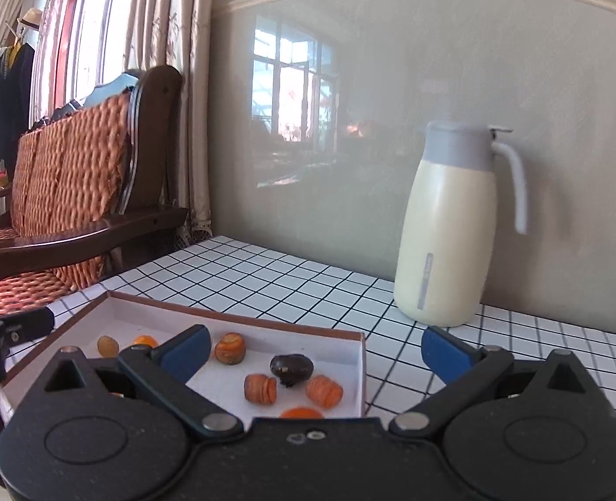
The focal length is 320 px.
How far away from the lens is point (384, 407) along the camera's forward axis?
0.964 feet

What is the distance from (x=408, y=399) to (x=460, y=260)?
0.19 m

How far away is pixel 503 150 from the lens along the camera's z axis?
34.2 centimetres

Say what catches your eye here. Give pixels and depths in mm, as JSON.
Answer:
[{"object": "dark round fruit", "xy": [291, 366], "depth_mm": 305}, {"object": "grey lid", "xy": [458, 146], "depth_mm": 359}]

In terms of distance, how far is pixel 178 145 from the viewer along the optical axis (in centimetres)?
71.2

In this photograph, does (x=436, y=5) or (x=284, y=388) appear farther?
(x=436, y=5)

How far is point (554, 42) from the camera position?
1.080 ft

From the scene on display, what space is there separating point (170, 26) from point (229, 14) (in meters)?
0.16

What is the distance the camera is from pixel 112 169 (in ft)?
2.09

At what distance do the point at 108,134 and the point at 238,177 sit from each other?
353mm

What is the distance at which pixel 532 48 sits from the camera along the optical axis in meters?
0.35

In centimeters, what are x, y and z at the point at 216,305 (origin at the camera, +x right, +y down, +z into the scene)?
(-13.4, 8.1, 46.6)

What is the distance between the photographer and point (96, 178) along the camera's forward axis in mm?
674

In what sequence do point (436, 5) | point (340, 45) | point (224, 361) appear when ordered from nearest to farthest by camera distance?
point (224, 361)
point (436, 5)
point (340, 45)

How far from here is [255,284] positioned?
0.54 m

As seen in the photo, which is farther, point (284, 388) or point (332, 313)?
point (332, 313)

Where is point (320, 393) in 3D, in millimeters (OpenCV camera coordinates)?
(11, 132, 284)

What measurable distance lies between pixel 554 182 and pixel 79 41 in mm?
2376
